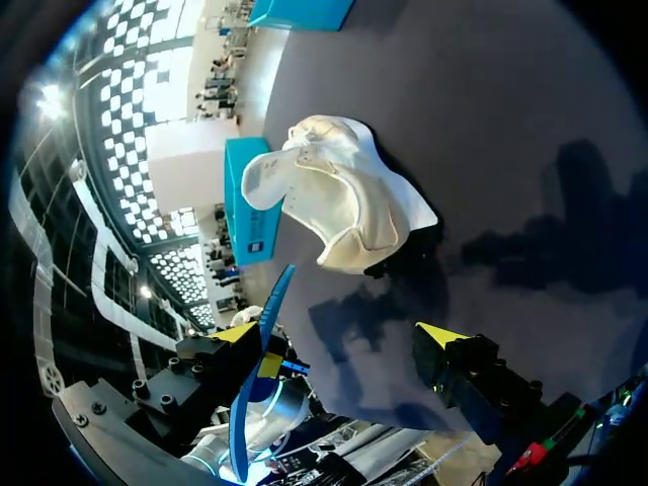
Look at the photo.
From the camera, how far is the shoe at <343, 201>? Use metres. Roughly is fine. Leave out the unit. 0.27
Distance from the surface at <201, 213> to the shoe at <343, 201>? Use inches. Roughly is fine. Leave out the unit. 296
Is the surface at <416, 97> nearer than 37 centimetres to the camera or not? yep
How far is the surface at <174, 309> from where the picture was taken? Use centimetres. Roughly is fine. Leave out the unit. 615
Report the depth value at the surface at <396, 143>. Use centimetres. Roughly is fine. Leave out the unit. 23
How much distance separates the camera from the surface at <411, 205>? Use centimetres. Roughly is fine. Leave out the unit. 21
